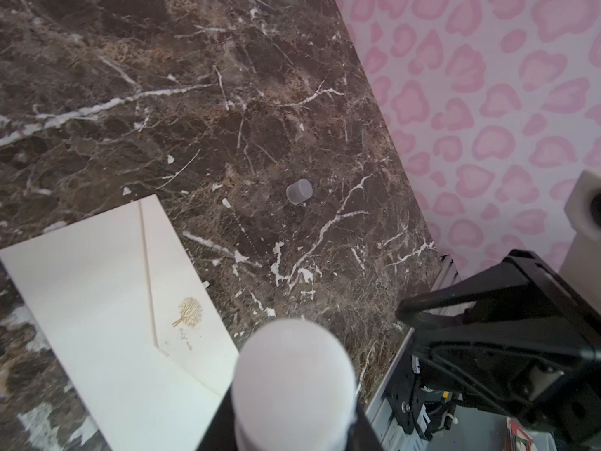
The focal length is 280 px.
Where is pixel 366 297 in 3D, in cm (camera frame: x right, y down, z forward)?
(9.8, 10.2, 42.7)

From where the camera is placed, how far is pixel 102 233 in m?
0.212

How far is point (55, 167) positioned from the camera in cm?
20.1

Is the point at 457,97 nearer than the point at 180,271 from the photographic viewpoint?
No

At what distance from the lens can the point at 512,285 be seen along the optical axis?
17.9cm

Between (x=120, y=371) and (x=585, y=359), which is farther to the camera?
(x=120, y=371)

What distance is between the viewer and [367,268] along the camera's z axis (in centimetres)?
44.7

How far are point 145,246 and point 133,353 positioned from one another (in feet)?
0.256

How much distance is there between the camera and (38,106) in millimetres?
202

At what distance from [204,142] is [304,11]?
371mm

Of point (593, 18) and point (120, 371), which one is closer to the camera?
point (120, 371)

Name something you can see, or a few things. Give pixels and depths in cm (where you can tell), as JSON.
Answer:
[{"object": "white stick", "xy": [294, 386]}, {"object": "small translucent cap", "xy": [299, 191], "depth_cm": 35.0}, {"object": "marble desk", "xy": [117, 82], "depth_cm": 24.7}, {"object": "envelope", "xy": [107, 313], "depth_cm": 20.2}]

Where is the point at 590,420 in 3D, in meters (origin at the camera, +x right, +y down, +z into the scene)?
(0.151, 0.095, 0.154)

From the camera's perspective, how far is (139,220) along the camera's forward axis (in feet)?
0.761

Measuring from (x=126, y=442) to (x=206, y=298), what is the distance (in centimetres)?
10.8

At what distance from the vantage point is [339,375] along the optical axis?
0.053m

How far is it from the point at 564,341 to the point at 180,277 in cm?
25.9

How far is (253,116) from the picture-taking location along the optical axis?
1.162 feet
